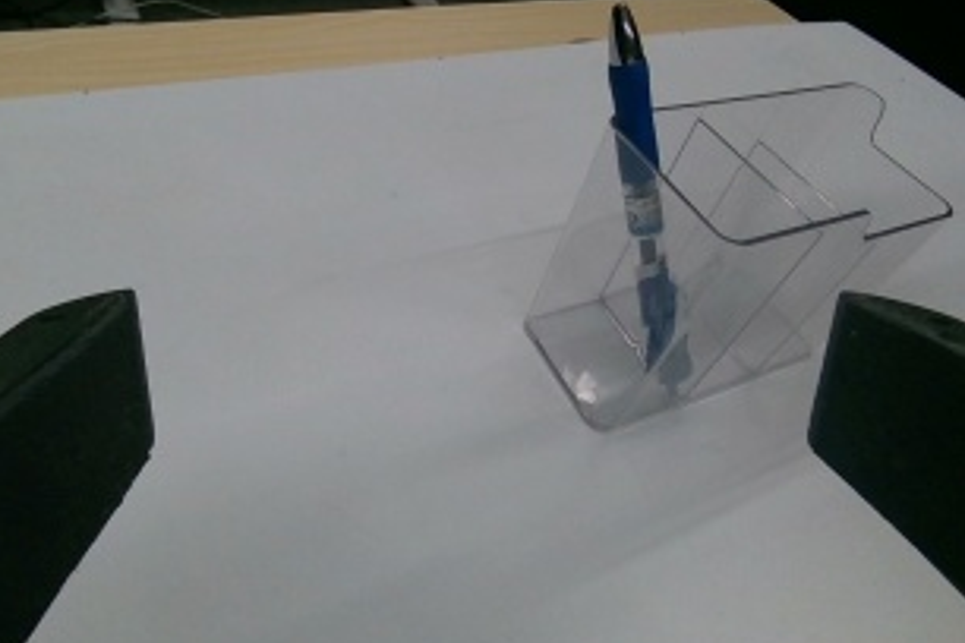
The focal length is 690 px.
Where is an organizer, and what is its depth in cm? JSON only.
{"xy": [827, 228], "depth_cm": 20.1}
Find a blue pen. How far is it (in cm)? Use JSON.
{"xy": [629, 64], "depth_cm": 20.7}
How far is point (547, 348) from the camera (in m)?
0.28
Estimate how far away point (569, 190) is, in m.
0.36
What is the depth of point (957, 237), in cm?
41.0
